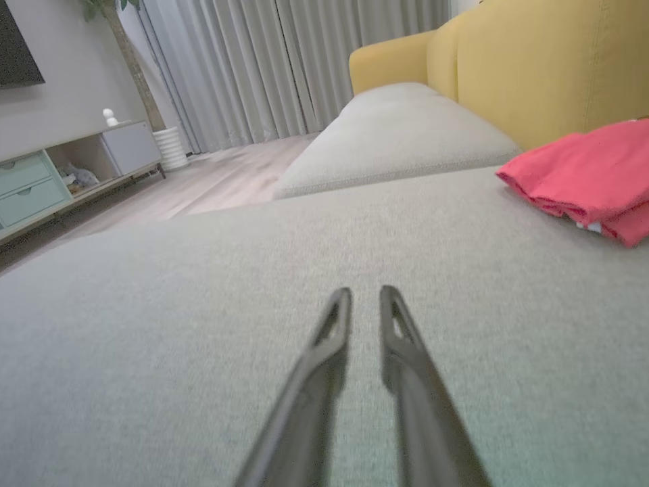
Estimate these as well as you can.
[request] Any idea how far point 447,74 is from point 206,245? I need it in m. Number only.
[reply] 1.65
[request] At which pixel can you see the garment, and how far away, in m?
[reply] 637,176, 0.22 meters
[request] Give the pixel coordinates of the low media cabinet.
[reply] 15,189
